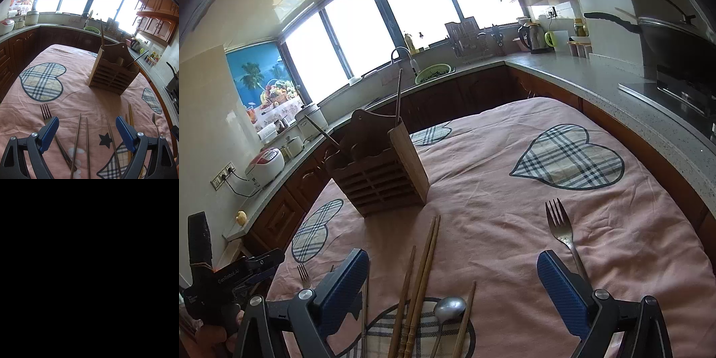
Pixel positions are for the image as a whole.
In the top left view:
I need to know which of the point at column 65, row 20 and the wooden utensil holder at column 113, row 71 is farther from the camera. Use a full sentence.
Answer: For the point at column 65, row 20 versus the wooden utensil holder at column 113, row 71, the deeper object is the point at column 65, row 20.
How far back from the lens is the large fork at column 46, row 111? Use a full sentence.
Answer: Seen from the camera, the large fork at column 46, row 111 lies at a depth of 20.9 cm.
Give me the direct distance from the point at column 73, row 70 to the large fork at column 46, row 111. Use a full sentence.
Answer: Taking depth into account, the point at column 73, row 70 and the large fork at column 46, row 111 are 22.4 cm apart.
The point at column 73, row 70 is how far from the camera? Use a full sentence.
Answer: The point at column 73, row 70 lies at roughly 37.6 cm from the camera.
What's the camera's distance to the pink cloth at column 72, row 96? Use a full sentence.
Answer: The pink cloth at column 72, row 96 sits 27.8 cm from the camera.
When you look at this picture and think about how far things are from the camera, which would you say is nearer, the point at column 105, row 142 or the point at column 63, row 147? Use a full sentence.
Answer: Of the point at column 105, row 142 and the point at column 63, row 147, the camera is closer to the point at column 63, row 147.
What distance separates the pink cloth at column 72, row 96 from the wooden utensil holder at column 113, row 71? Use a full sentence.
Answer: The Euclidean distance from the pink cloth at column 72, row 96 to the wooden utensil holder at column 113, row 71 measures 16.1 cm.
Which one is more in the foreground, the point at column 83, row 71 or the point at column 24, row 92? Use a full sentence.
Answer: Of the point at column 83, row 71 and the point at column 24, row 92, the lower depth value goes to the point at column 24, row 92.
